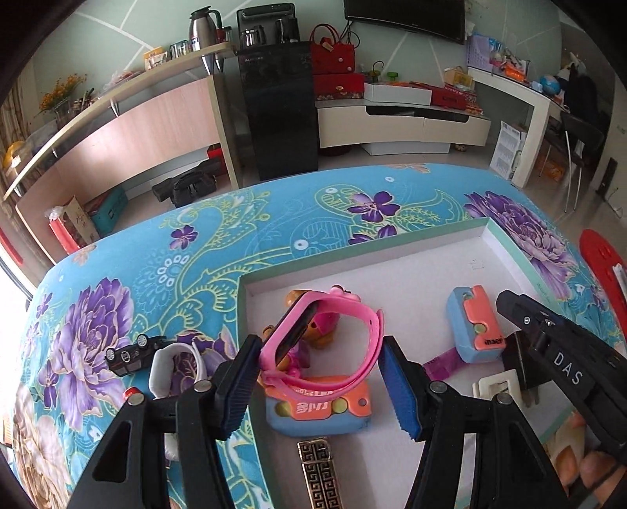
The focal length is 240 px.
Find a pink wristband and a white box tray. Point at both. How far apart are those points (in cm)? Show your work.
Pink wristband: pixel (340, 303), depth ≈ 12.3 cm
White box tray: pixel (408, 274), depth ≈ 22.3 cm
Difference across the image ≈ 7.8 cm
Depth difference = 22.3 - 12.3 = 10.0 cm
Total distance = √(difference across the image² + depth difference²) = √(7.8² + 10.0²) = 12.7 cm
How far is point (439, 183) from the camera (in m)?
0.317
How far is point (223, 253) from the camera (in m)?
0.253
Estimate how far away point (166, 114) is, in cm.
84.1
